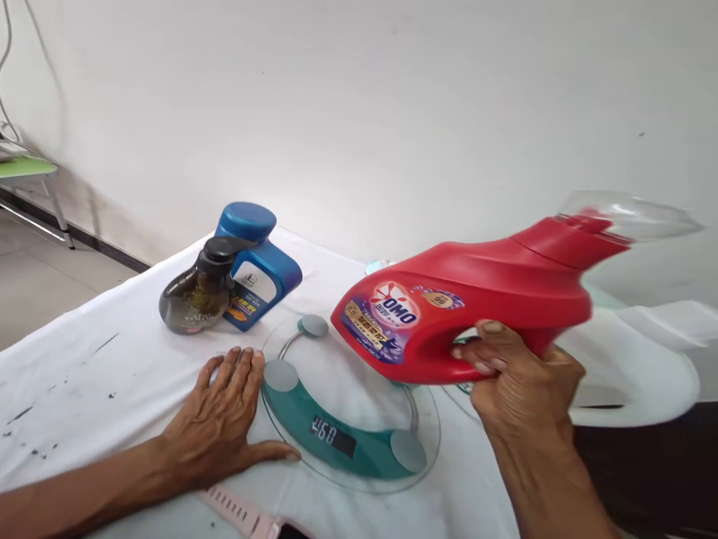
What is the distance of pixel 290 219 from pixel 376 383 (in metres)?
0.53

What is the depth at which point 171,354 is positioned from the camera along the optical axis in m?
0.25

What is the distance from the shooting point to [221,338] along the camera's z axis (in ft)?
1.01

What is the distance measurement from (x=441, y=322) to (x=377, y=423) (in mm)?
229

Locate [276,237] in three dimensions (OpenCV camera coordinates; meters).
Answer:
(-0.194, -0.106, 0.583)

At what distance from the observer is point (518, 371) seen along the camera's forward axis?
0.27m

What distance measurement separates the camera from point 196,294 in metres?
0.20

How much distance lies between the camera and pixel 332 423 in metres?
0.31

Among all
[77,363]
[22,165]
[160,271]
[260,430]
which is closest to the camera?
[77,363]

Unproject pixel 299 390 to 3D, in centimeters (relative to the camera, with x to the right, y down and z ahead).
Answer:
(-7.4, 20.9, 31.3)

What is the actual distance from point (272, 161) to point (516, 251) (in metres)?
0.64

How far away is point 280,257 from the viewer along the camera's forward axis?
267 millimetres

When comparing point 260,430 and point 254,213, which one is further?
point 260,430

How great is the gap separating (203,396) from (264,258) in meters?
0.22

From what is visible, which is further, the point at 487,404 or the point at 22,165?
the point at 22,165

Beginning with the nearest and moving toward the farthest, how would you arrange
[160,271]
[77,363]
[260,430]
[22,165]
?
[77,363], [260,430], [160,271], [22,165]

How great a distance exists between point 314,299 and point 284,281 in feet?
0.78

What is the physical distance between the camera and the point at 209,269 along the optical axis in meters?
0.19

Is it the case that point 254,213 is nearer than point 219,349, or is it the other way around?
point 254,213

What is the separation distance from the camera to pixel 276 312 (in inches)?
15.63

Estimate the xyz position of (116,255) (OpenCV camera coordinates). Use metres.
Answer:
(-1.123, -0.092, 0.825)

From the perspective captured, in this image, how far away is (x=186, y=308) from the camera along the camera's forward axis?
0.21 m

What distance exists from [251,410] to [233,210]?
287 millimetres
